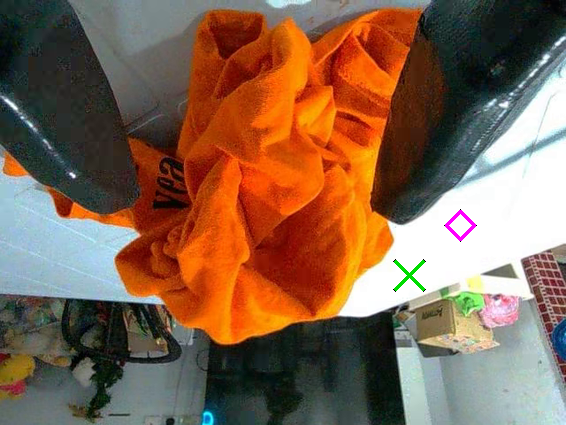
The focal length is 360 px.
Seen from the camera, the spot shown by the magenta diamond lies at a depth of 37.6 cm.
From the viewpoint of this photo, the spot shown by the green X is 53.3 cm away.
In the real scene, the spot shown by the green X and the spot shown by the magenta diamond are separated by 17.5 cm, point to point.
